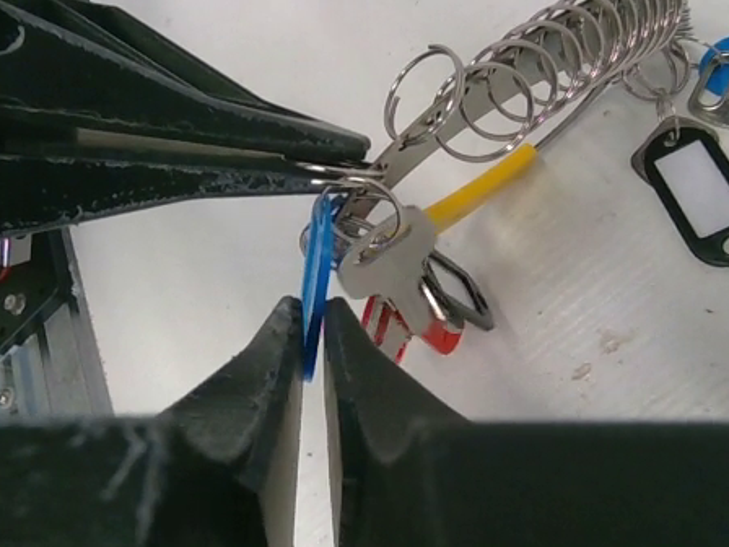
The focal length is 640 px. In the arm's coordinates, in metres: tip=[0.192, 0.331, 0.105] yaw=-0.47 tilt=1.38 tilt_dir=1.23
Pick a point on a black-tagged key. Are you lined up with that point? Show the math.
Black-tagged key: at (713, 207)
Where the gripper would land if it went straight down: (465, 384)
Gap right in the image: about 0.086 m
Gap up in the image: about 0.043 m
Image right, in the arm's axes = (cos(yaw), sin(yaw)) = (cos(-0.47), sin(-0.47)) = (0.892, -0.453)
Image up, in the arm's axes = (-sin(yaw), cos(yaw)) = (0.453, 0.892)
Move = gap right * image right + gap up * image up = 0.086 * (0.892, -0.453) + 0.043 * (0.453, 0.892) = (0.096, -0.001) m
Target = tip + move = (0.192, 0.331) + (0.096, -0.001) = (0.288, 0.330) m
Length of the move = sqrt(0.096^2 + (-0.001)^2) = 0.096 m
Lined up (within 0.02 m)? 0.096 >= 0.02, so no
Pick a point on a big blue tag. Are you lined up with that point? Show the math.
Big blue tag: at (319, 246)
Where the gripper would land if it went straight down: (465, 384)
Gap right in the image: about 0.016 m (measured parallel to the ground, though from here the point appears left of the landing spot)
Gap up in the image: about 0.005 m
Image right, in the arm's axes = (cos(yaw), sin(yaw)) = (cos(-0.47), sin(-0.47)) = (0.892, -0.453)
Image up, in the arm's axes = (-sin(yaw), cos(yaw)) = (0.453, 0.892)
Move = gap right * image right + gap up * image up = 0.016 * (0.892, -0.453) + 0.005 * (0.453, 0.892) = (0.017, -0.003) m
Target = tip + move = (0.192, 0.331) + (0.017, -0.003) = (0.209, 0.328) m
Length of the move = sqrt(0.017^2 + (-0.003)^2) = 0.017 m
Lined up (within 0.02 m)? 0.017 < 0.02, so yes
